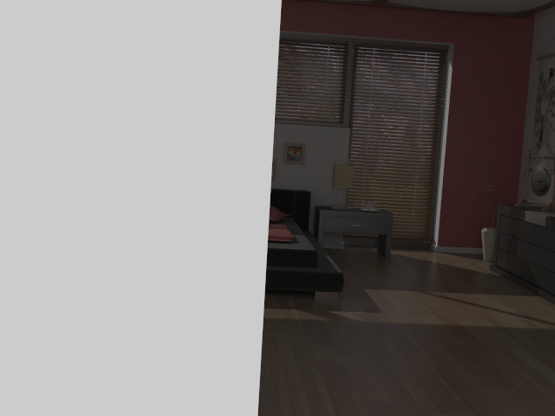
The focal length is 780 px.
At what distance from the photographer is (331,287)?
17.3 feet

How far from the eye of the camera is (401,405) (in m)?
3.21

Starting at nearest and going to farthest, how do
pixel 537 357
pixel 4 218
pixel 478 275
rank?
pixel 4 218 < pixel 537 357 < pixel 478 275

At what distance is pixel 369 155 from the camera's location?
7.94 m

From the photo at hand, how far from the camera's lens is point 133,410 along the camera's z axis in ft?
4.37

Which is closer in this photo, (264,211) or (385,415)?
(264,211)

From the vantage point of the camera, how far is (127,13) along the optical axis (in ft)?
4.16

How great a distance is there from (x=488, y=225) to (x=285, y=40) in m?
2.70

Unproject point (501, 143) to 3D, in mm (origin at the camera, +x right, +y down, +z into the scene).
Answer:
(2272, -654, 7831)

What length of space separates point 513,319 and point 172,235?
13.4 feet

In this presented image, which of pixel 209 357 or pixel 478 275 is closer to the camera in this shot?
pixel 209 357

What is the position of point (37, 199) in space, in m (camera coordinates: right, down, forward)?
(-0.39, -0.01, 1.29)

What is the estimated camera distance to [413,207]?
26.4 ft

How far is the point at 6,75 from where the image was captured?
4.15 ft

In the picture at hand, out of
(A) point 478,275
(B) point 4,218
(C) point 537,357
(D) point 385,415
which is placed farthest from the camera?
(A) point 478,275

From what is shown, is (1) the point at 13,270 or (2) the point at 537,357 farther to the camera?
(2) the point at 537,357

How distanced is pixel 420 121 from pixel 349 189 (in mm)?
1141

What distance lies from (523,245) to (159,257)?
17.6 feet

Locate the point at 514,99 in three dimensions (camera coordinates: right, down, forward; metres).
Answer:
(2.39, -1.10, 7.79)

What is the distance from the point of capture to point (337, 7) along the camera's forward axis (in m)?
7.60

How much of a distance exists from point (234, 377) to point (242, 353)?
1.7 inches

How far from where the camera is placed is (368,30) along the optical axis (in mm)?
7640

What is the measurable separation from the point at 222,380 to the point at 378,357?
2.68m
